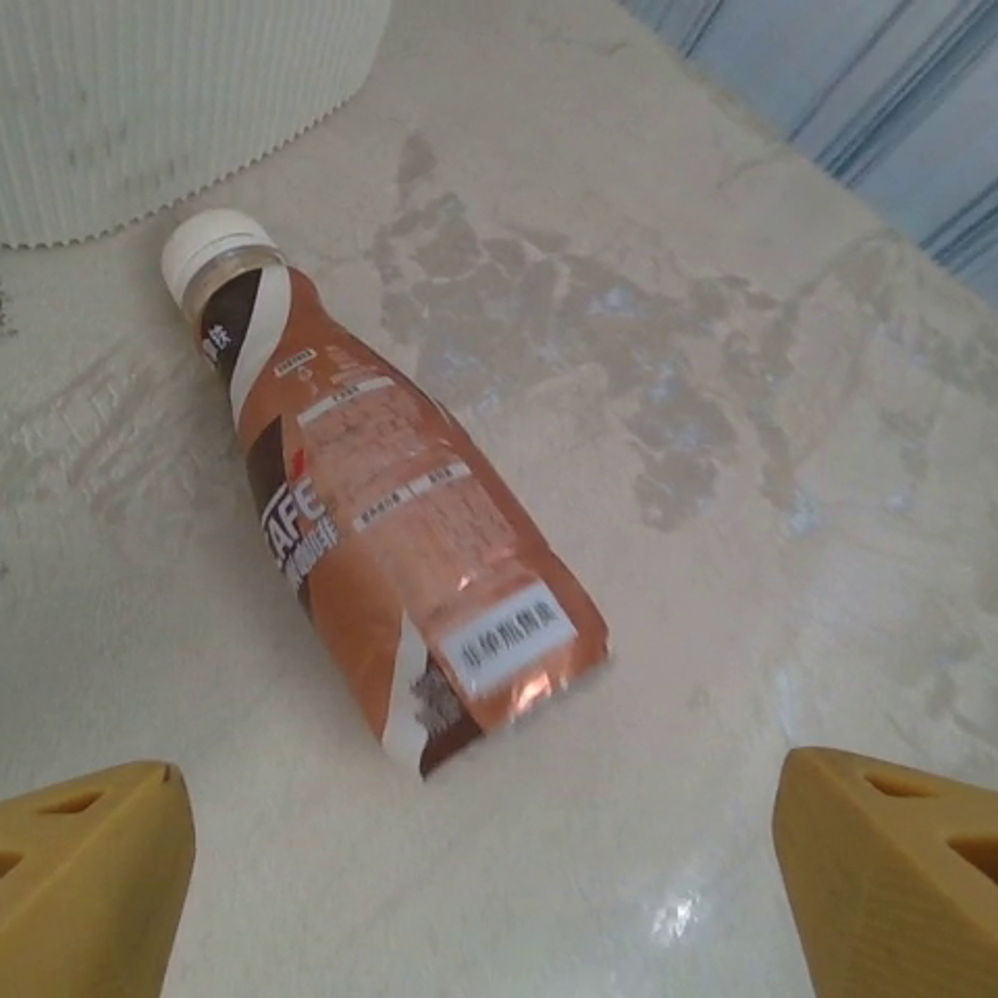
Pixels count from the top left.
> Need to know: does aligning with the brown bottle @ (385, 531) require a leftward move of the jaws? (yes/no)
Yes
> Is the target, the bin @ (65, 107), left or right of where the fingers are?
To grasp the bin @ (65, 107), the jaws have to slide left.
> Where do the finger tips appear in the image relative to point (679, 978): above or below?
The finger tips appear above point (679, 978) in the image.
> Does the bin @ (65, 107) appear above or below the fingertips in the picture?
In the picture, the bin @ (65, 107) is above the fingertips.
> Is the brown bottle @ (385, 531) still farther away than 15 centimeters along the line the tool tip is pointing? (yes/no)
No
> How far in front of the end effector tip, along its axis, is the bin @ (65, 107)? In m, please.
Along the tool axis, the bin @ (65, 107) sits beyond the tool tip by 0.145 meters.
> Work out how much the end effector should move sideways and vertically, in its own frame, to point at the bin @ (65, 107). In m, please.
The alignment correction needed for the bin @ (65, 107) in the gripper frame is 0.100 meters left and 0.071 meters up.
